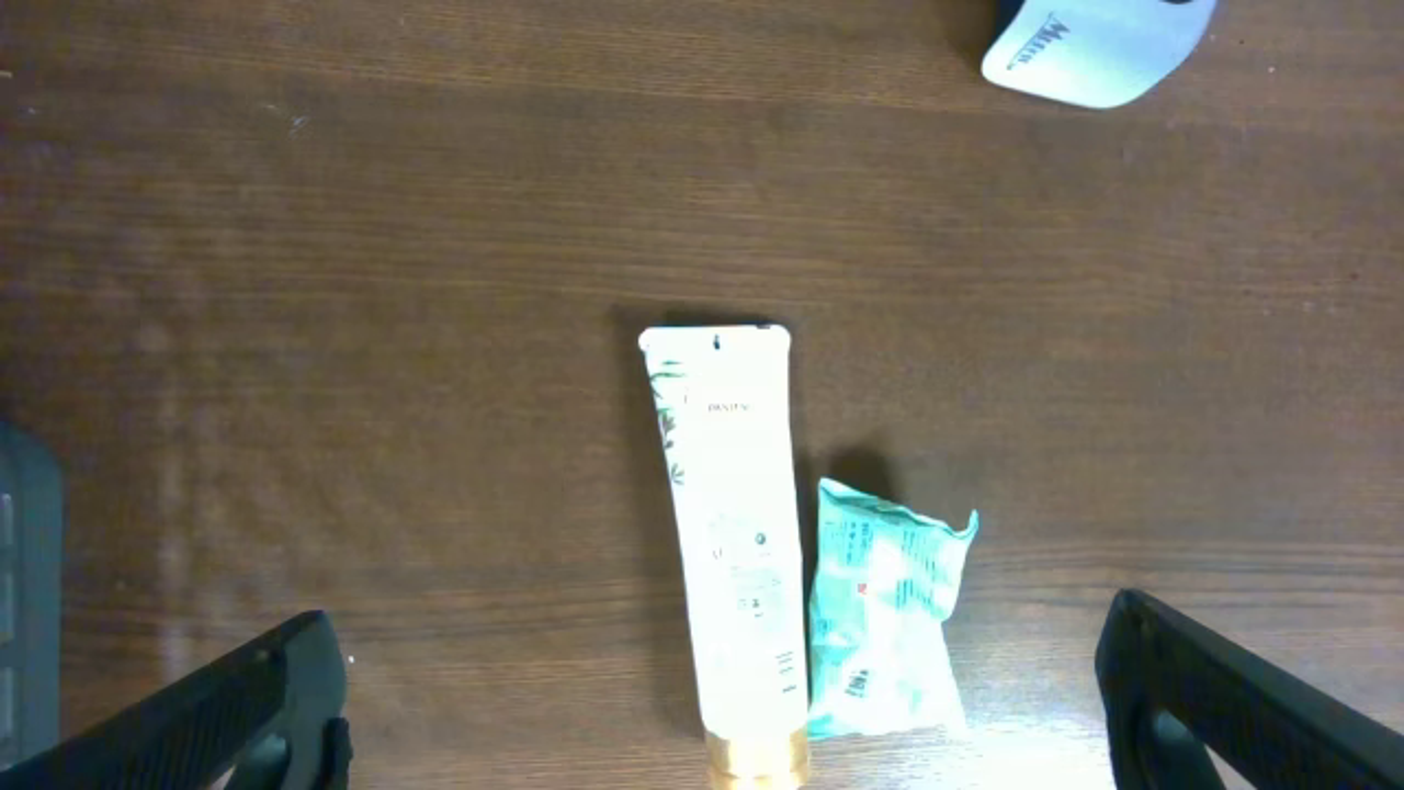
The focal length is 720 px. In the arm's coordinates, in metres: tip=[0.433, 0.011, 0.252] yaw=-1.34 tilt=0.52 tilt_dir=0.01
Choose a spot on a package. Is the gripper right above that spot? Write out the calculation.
Package: at (889, 549)
Going straight down, the gripper lands at: (636, 490)
Gap right in the image ≈ 0.116 m
Gap up in the image ≈ -0.024 m
Image right, in the arm's axes = (cos(yaw), sin(yaw)) = (cos(-1.34), sin(-1.34)) = (0.229, -0.973)
Image up, in the arm's axes = (-sin(yaw), cos(yaw)) = (0.973, 0.229)
Move = gap right · image right + gap up · image up = 0.116 · (0.229, -0.973) + (-0.024) · (0.973, 0.229) = (0.003, -0.118) m
Goal = tip + move = (0.433, 0.011) + (0.003, -0.118) = (0.436, -0.107) m
Length of the move = √(0.003² + (-0.118)²) = 0.118 m
Lined up (within 0.02 m)? 0.118 ≥ 0.02, so no
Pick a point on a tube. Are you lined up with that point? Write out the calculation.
Tube: at (718, 365)
Going straight down, the gripper lands at: (636, 490)
Gap right in the image ≈ 0.038 m
Gap up in the image ≈ 0.061 m
Image right, in the arm's axes = (cos(yaw), sin(yaw)) = (cos(-1.34), sin(-1.34)) = (0.229, -0.973)
Image up, in the arm's axes = (-sin(yaw), cos(yaw)) = (0.973, 0.229)
Move = gap right · image right + gap up · image up = 0.038 · (0.229, -0.973) + 0.061 · (0.973, 0.229) = (0.068, -0.023) m
Goal = tip + move = (0.433, 0.011) + (0.068, -0.023) = (0.501, -0.012) m
Length of the move = √(0.068² + (-0.023)²) = 0.072 m
Lined up (within 0.02 m)? 0.072 ≥ 0.02, so no
